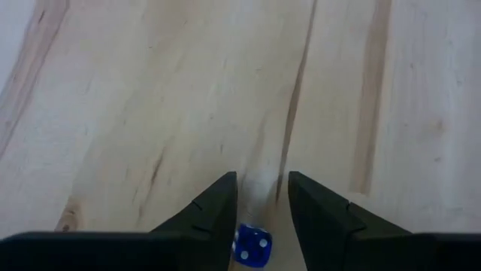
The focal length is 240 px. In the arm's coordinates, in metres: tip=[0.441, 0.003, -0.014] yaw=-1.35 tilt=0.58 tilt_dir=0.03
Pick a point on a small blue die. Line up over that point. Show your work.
Small blue die: pixel (252, 241)
Where the gripper would land: (265, 180)
Offset right in the image ≈ -0.006 m
Offset up in the image ≈ -0.024 m
Image right, in the arm's axes = (cos(yaw), sin(yaw)) = (cos(-1.35), sin(-1.35)) = (0.219, -0.976)
Image up, in the arm's axes = (-sin(yaw), cos(yaw)) = (0.976, 0.219)
Move = offset right × image right + offset up × image up = -0.006 × (0.219, -0.976) + (-0.024) × (0.976, 0.219) = (-0.025, 0.001) m
Target = tip + move = (0.441, 0.003) + (-0.025, 0.001) = (0.416, 0.004) m
Distance to move = √((-0.025)² + 0.001²) = 0.025 m
Lined up before the move (within 0.02 m)? 0.025 ≥ 0.02, so no
